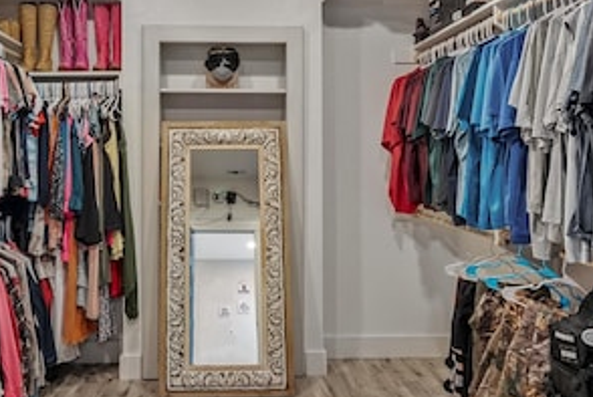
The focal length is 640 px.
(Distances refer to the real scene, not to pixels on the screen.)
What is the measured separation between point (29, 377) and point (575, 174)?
8.44 feet

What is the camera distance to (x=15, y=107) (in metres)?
3.11

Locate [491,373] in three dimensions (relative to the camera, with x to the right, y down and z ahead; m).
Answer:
(0.76, 0.69, 2.69)

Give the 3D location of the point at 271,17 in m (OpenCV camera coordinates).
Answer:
(-0.15, -1.06, 3.65)

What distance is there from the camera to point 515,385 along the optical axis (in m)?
2.51

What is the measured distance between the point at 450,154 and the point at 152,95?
1.62 meters

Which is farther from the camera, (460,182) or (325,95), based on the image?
(325,95)

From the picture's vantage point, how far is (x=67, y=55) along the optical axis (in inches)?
142

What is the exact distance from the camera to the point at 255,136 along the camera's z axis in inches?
140

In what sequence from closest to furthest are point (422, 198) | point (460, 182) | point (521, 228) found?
point (521, 228), point (460, 182), point (422, 198)

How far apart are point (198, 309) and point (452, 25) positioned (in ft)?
6.58

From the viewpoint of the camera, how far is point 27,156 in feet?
10.6

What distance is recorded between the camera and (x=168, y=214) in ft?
11.3

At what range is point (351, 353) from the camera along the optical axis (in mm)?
4115

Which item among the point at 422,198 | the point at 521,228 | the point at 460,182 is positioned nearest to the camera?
the point at 521,228

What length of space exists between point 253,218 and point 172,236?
0.46m

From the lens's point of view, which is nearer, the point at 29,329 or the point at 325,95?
the point at 29,329

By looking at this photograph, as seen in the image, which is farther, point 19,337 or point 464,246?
point 464,246

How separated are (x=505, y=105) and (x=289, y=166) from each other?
1.40 m

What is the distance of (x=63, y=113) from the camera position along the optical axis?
3375 mm

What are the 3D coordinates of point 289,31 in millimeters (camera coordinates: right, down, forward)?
(-47, -960, 3605)

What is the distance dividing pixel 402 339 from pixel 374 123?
53.5 inches

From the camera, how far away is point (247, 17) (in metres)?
3.64
